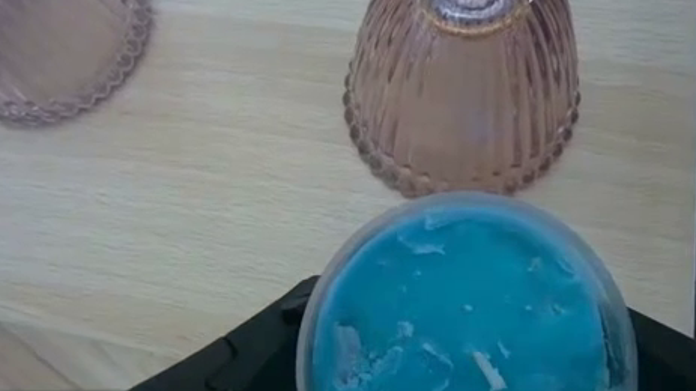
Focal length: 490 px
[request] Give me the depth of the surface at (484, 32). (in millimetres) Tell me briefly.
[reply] The surface at (484, 32) is at a depth of 104 millimetres.
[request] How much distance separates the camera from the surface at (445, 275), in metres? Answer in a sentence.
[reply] The surface at (445, 275) has a depth from the camera of 0.073 metres.
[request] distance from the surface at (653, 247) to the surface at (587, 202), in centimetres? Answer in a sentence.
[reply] In the real scene, the surface at (653, 247) and the surface at (587, 202) are separated by 2.1 centimetres, point to point.
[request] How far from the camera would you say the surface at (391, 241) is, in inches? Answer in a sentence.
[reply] In this image, the depth of the surface at (391, 241) is roughly 3.0 inches.
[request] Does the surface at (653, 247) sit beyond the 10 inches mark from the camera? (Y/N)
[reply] N.
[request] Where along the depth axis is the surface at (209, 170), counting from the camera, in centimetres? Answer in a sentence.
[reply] From the viewpoint of this photo, the surface at (209, 170) is 15.4 centimetres away.
